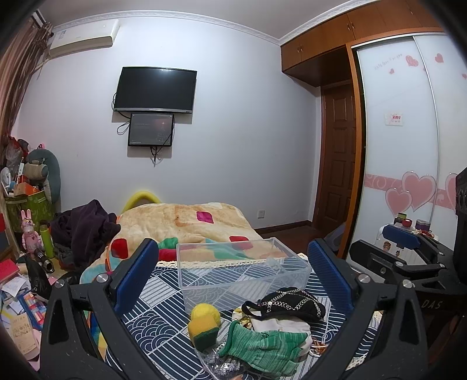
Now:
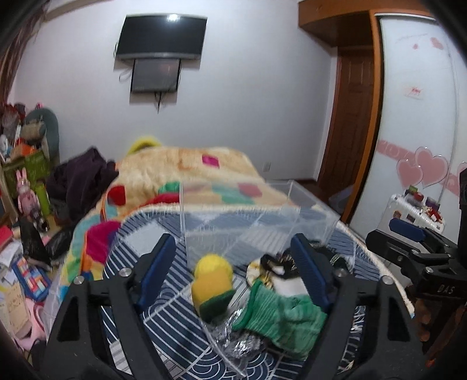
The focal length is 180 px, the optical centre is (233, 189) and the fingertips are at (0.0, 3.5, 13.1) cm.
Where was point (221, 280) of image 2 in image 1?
[210, 321]
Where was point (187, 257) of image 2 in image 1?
[185, 305]
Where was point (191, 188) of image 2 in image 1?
[186, 246]
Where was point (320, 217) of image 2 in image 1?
[300, 267]
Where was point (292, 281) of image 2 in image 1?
[267, 320]
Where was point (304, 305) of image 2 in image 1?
[270, 337]
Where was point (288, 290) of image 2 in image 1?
[263, 327]
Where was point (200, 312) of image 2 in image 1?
[195, 344]
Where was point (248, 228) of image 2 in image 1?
[236, 281]
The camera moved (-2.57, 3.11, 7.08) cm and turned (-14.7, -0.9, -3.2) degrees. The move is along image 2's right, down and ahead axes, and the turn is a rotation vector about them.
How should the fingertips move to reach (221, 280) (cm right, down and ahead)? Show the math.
Same point in image 1: (210, 321)
Lens distortion: too large to triangulate
Estimated depth ≈ 15.3 cm
Right of the camera ≈ -1.2 cm
Down from the camera ≈ 8.6 cm
From the fingertips = (right, down, depth) - fingertips = (-1.2, 8.6, 15.3) - (0.0, 3.5, 13.1) = (-1.2, 5.1, 2.2) cm
Would the fingertips close on that exact spot? no
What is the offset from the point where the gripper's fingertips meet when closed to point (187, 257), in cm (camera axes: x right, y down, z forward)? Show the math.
Same point in image 1: (185, 305)
Lens distortion: too large to triangulate
Estimated depth ≈ 22.0 cm
Right of the camera ≈ -6.1 cm
Down from the camera ≈ 9.0 cm
From the fingertips = (right, down, depth) - fingertips = (-6.1, 9.0, 22.0) - (0.0, 3.5, 13.1) = (-6.1, 5.5, 8.9) cm
Would the fingertips close on that exact spot? no
